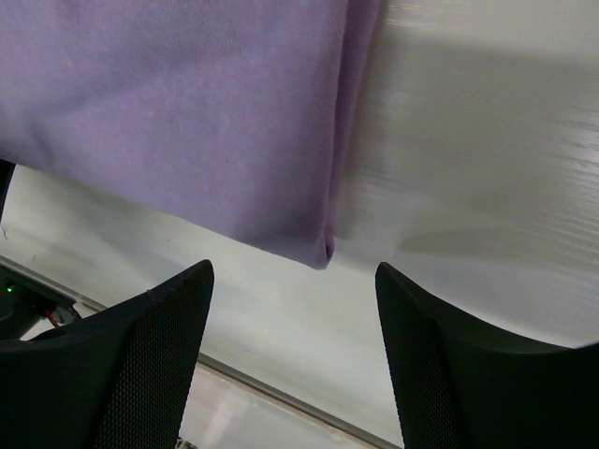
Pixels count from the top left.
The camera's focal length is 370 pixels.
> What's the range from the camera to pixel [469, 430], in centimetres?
6.7 cm
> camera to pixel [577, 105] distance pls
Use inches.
3.8 in
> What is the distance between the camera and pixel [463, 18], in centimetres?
9.4 cm
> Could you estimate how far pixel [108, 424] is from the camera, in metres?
0.073 m
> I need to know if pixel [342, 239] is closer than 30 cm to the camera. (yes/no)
yes
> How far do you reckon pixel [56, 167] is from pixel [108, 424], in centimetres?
16.2 cm
